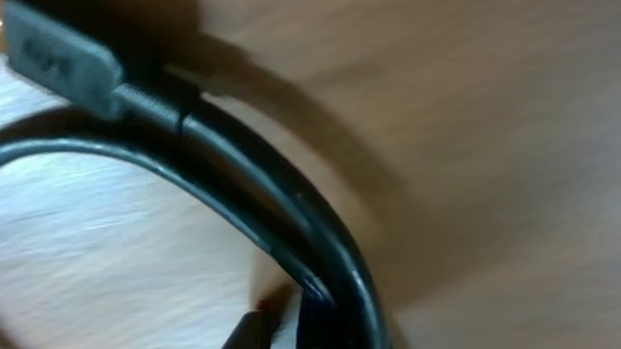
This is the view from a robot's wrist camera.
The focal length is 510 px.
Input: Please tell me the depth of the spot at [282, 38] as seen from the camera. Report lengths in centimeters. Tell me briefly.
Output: Measured from the camera, the spot at [282, 38] is 7.4 centimetres away.
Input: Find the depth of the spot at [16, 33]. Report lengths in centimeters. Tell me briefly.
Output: The camera is separated from the spot at [16, 33] by 6.9 centimetres.
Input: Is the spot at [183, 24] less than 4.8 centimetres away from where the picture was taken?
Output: Nope.
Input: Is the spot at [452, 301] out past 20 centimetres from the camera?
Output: Nope.
